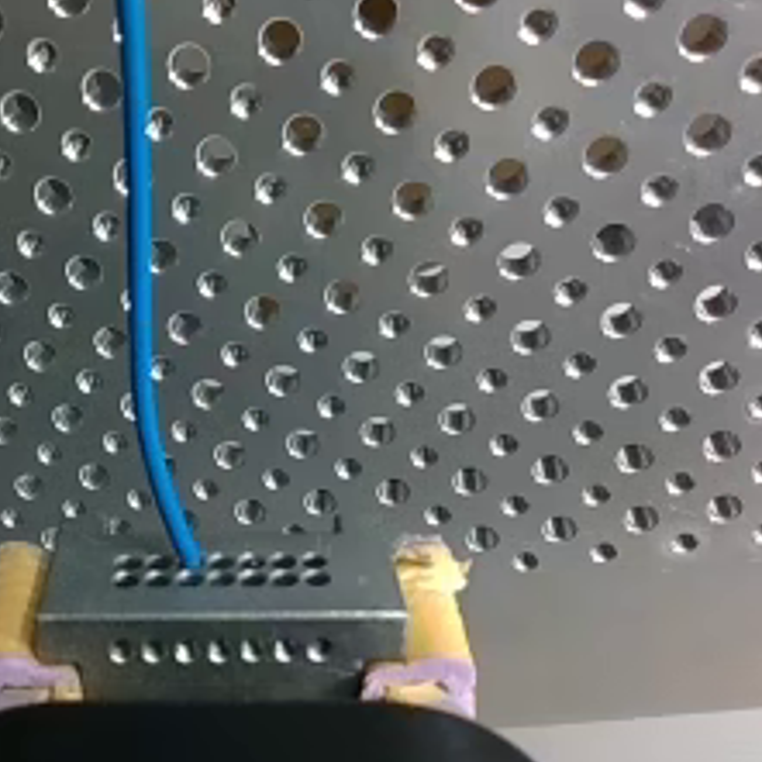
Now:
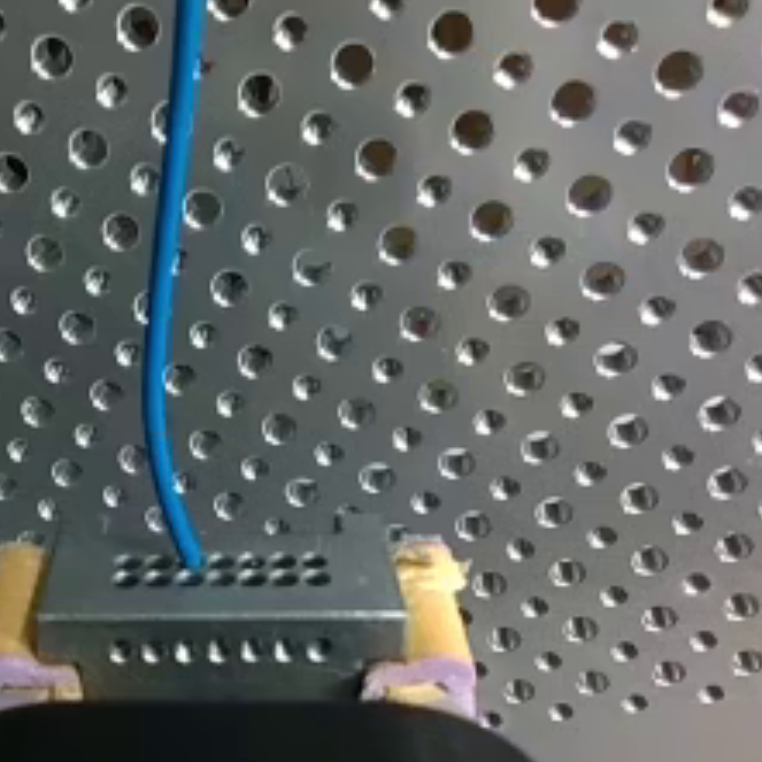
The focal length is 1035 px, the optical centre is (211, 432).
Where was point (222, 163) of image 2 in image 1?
out of view
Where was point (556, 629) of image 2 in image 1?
[447, 481]
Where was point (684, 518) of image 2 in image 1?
[578, 362]
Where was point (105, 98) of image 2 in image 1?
out of view
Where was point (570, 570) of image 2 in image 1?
[462, 418]
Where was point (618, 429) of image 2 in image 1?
[512, 261]
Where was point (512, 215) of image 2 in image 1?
[398, 9]
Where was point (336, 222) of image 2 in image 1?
[213, 14]
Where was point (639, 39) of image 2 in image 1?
out of view
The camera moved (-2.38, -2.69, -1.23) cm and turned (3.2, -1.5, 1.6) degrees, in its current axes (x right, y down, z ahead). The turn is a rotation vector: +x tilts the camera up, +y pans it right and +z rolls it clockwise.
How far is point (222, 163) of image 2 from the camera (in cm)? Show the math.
Same point in image 1: out of view, so can't triangulate
Estimated depth ~ 22.5 cm
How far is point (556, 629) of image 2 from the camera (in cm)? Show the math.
Same point in image 1: (447, 481)
Lens distortion: small
Without the rotation = (447, 481) rotated by (-3.2, 1.5, -1.6) degrees = (479, 533)
Disparity in y = 533 - 629 = -96 px
Pixels from centre = 533 - 432 = 101 px
Depth = (focal length * move down - pixels from centre * move ahead) / disparity = (1035 * (-2.69) - 101 * (-1.23)) / (-96) = (-2784.15 - (-124.23)) / (-96) = -2659.92 / (-96) = 27.7 cm
